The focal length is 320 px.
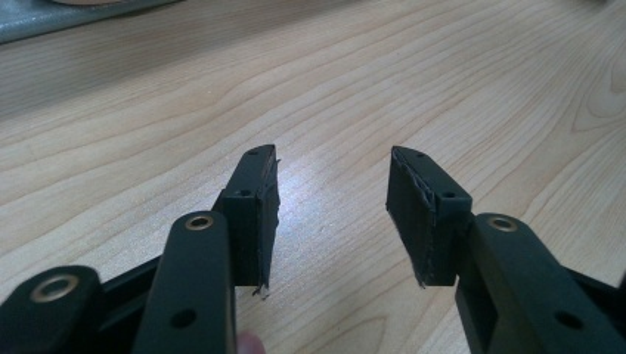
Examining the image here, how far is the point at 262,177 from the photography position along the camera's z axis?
8.8cm

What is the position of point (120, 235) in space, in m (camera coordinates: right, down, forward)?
(-0.072, 0.022, 0.119)

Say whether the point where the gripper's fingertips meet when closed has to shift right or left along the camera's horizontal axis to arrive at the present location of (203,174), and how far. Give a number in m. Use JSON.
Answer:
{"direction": "left", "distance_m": 0.052}

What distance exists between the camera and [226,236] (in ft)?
0.233

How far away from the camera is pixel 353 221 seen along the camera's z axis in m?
0.141

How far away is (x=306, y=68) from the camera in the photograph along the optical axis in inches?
7.12

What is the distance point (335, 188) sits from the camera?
0.484 feet

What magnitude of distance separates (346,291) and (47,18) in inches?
7.38

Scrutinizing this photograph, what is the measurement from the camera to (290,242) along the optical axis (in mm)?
131

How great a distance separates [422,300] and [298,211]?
0.062 m

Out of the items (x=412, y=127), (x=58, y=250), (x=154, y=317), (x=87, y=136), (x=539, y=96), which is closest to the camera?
(x=154, y=317)

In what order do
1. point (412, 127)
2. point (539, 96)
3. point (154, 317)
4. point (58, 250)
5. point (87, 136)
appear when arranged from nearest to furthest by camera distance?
point (154, 317), point (58, 250), point (87, 136), point (412, 127), point (539, 96)

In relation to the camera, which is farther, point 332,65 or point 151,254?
point 332,65

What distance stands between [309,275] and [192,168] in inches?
2.63

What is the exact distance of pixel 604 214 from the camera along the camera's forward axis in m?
0.173

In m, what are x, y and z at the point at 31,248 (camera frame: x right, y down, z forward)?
(-0.098, 0.025, 0.111)

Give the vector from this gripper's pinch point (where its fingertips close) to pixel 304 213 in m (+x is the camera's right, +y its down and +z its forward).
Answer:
(-0.008, 0.020, 0.031)

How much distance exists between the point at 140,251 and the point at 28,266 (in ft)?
0.114

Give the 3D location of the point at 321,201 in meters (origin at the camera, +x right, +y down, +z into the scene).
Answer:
(0.004, 0.011, 0.143)

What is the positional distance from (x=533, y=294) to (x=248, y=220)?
0.060 meters

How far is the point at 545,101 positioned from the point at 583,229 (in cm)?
9.2

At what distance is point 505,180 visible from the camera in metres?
0.170

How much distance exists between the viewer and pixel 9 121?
0.131 metres

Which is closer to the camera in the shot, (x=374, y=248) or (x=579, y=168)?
(x=374, y=248)

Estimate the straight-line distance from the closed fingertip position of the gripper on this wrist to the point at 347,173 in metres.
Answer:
0.047

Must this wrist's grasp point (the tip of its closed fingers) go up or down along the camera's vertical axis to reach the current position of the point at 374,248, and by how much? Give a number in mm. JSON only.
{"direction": "down", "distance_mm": 35}

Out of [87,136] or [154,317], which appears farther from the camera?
[87,136]
